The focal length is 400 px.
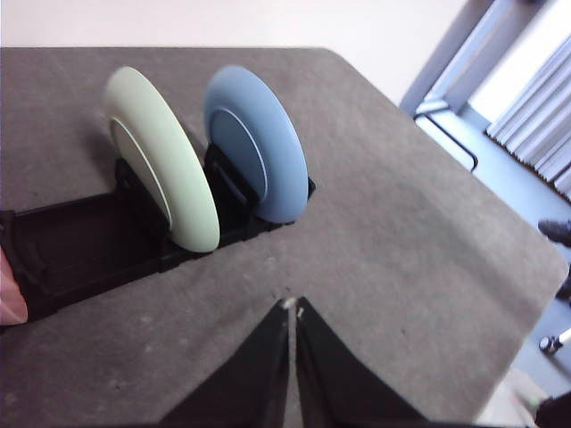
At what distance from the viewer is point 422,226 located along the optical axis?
2.366 feet

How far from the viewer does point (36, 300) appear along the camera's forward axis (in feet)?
1.19

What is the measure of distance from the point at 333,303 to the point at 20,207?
376 mm

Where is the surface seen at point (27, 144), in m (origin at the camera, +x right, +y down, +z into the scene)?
(-0.326, -0.087, 0.500)

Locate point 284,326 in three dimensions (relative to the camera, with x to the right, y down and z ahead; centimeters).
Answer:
(-0.2, 2.9, 10.3)

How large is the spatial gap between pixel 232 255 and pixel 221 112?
176mm

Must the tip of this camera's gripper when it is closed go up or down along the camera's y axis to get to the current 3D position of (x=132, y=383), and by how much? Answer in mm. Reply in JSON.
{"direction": "down", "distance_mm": 124}

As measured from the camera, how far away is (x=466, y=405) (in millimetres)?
498

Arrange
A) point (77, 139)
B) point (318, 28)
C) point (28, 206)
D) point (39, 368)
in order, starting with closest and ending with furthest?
1. point (39, 368)
2. point (28, 206)
3. point (77, 139)
4. point (318, 28)

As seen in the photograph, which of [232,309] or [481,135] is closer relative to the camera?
[232,309]

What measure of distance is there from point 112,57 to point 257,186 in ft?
1.36

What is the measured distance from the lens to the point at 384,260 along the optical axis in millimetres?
620

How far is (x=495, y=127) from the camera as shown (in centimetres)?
342.4

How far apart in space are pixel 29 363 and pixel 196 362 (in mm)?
143

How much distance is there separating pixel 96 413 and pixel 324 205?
41.8 centimetres

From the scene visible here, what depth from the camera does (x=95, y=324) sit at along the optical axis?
391 millimetres

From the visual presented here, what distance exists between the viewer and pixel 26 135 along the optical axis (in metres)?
0.51

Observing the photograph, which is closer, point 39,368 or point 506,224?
point 39,368

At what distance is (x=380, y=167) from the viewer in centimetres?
80.0

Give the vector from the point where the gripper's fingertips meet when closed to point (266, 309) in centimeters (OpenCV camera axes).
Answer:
(-3.2, 8.3, 35.3)

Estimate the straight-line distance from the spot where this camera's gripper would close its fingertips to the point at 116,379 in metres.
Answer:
0.31

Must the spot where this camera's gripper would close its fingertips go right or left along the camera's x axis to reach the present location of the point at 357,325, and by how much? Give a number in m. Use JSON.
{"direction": "right", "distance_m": 0.081}

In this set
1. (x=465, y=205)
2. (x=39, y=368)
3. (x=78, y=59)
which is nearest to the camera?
(x=39, y=368)

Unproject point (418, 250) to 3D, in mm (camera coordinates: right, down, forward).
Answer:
(209, 59, 671)

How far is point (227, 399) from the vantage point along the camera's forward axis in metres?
0.07

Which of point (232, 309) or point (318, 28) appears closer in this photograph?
point (232, 309)

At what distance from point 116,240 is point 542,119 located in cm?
351.2
